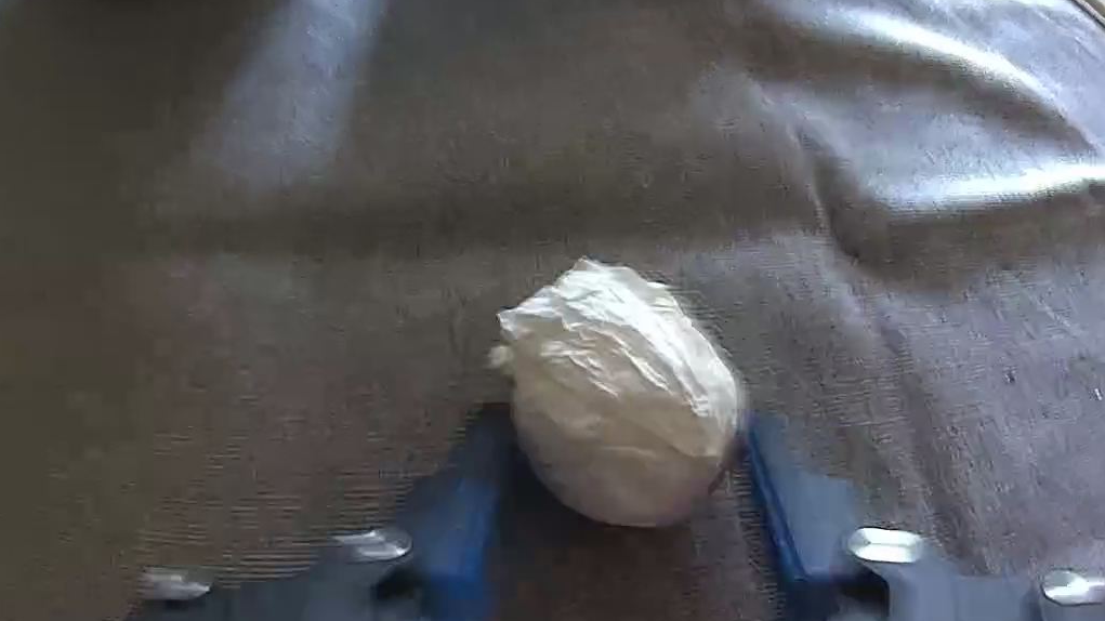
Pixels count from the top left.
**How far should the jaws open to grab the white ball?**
3.8 centimetres

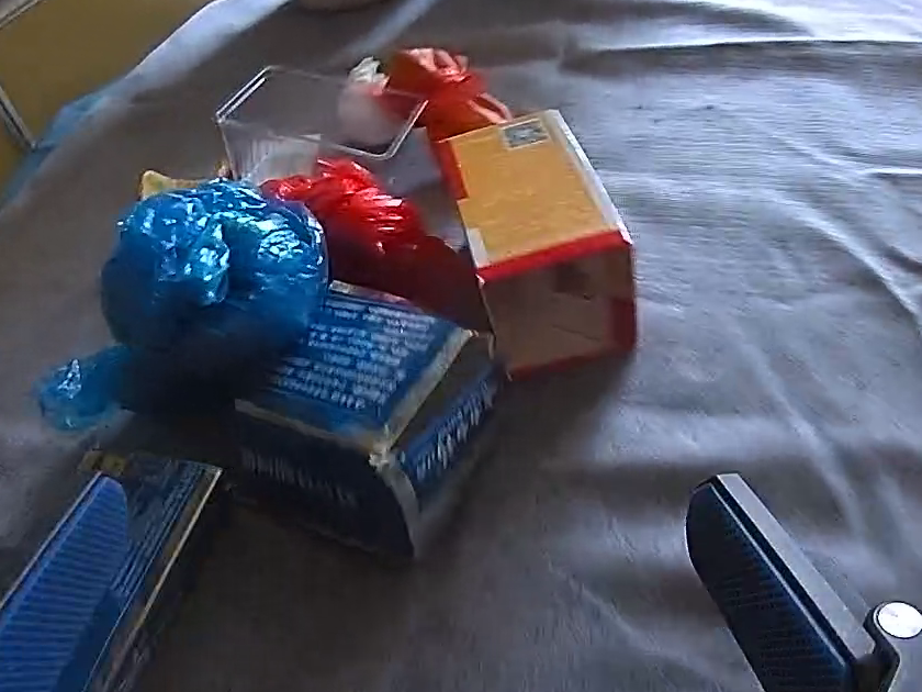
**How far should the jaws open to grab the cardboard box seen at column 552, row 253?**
4.5 centimetres

